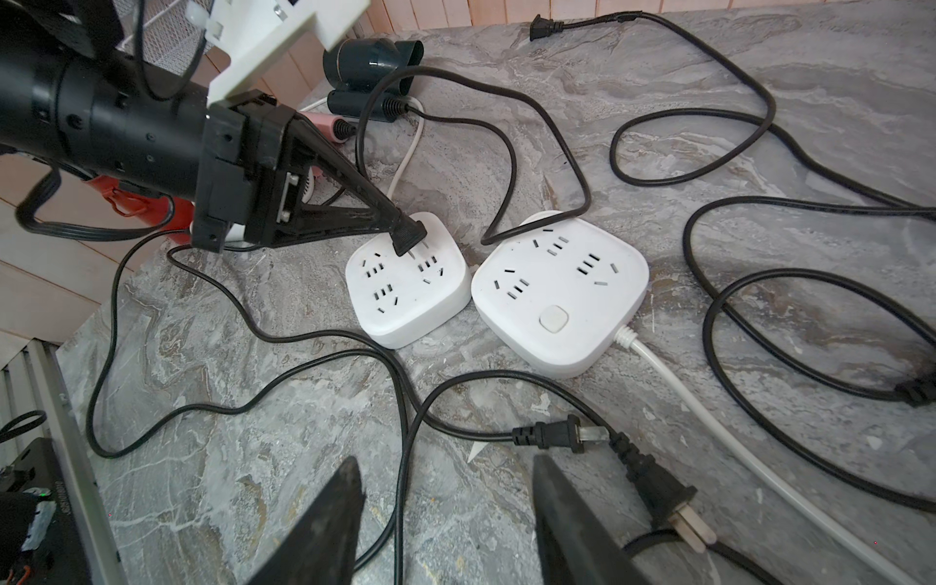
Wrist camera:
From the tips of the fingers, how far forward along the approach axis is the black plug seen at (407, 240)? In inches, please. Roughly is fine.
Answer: 7 in
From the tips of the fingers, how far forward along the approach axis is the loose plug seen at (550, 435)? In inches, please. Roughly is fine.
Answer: 3 in
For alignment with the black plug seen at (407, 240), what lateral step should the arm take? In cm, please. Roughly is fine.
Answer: left: 3 cm
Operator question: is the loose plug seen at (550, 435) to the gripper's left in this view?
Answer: no
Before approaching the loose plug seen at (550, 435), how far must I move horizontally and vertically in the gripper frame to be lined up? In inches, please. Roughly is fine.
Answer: right: 2 in; down: 3 in
